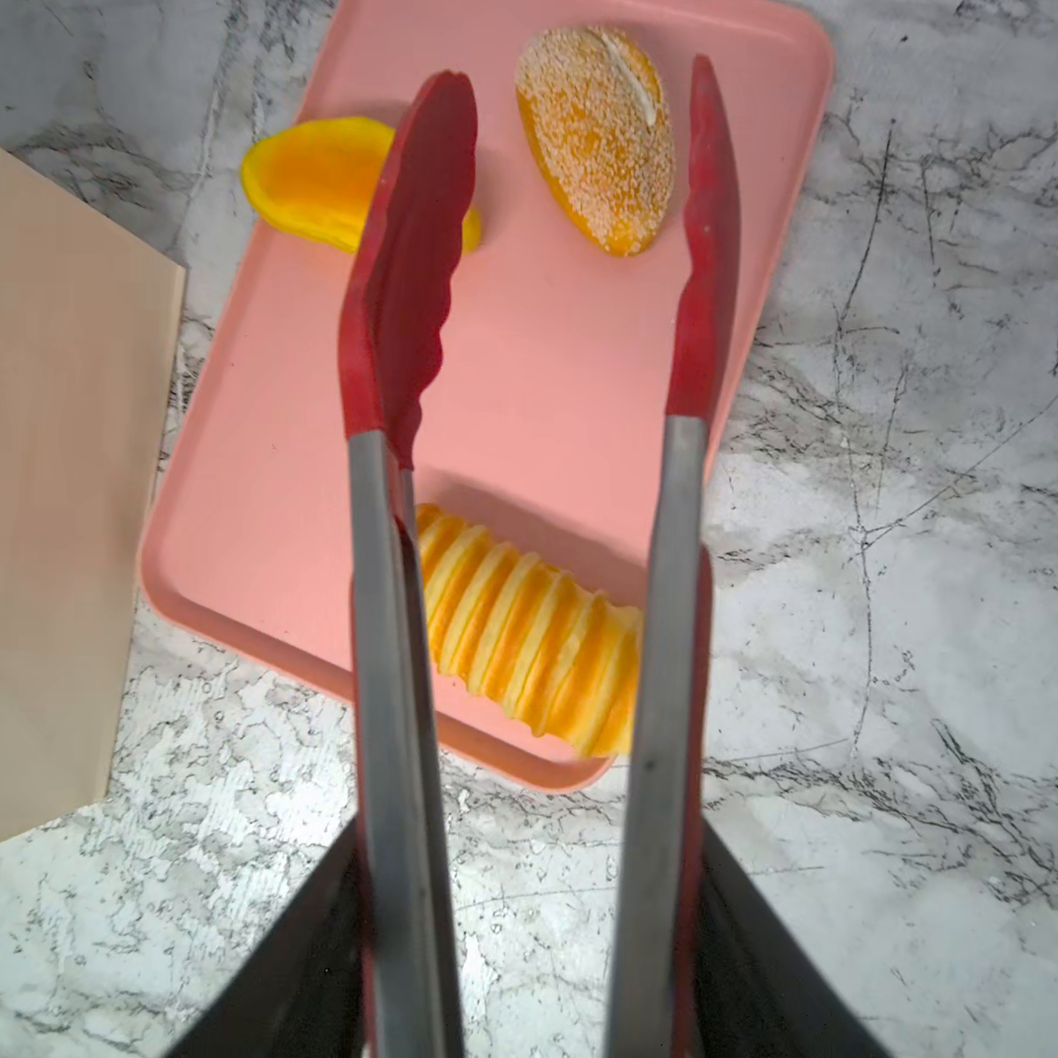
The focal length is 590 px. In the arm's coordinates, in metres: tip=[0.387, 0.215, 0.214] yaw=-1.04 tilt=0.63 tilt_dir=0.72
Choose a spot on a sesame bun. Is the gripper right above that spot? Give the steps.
Sesame bun: pixel (597, 151)
Where the gripper would land: (573, 697)
Gap right in the image ≈ 0.014 m
Gap up in the image ≈ 0.222 m
Image right, in the arm's axes = (cos(yaw), sin(yaw)) = (cos(-1.04), sin(-1.04)) = (0.506, -0.862)
Image up, in the arm's axes = (-sin(yaw), cos(yaw)) = (0.862, 0.506)
Move = gap right · image right + gap up · image up = 0.014 · (0.506, -0.862) + 0.222 · (0.862, 0.506) = (0.198, 0.100) m
New position = tip + move = (0.387, 0.215) + (0.198, 0.100) = (0.585, 0.315) m
Length of the move = √(0.198² + 0.100²) = 0.222 m
Lined up (within 0.02 m)? 0.222 ≥ 0.02, so no
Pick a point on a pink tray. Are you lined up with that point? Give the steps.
Pink tray: pixel (533, 384)
Where the gripper would land: (573, 697)
Gap right in the image ≈ -0.021 m
Gap up in the image ≈ 0.140 m
Image right, in the arm's axes = (cos(yaw), sin(yaw)) = (cos(-1.04), sin(-1.04)) = (0.506, -0.862)
Image up, in the arm's axes = (-sin(yaw), cos(yaw)) = (0.862, 0.506)
Move = gap right · image right + gap up · image up = -0.021 · (0.506, -0.862) + 0.140 · (0.862, 0.506) = (0.110, 0.089) m
New position = tip + move = (0.387, 0.215) + (0.110, 0.089) = (0.497, 0.304) m
Length of the move = √(0.110² + 0.089²) = 0.141 m
Lined up (within 0.02 m)? 0.141 ≥ 0.02, so no
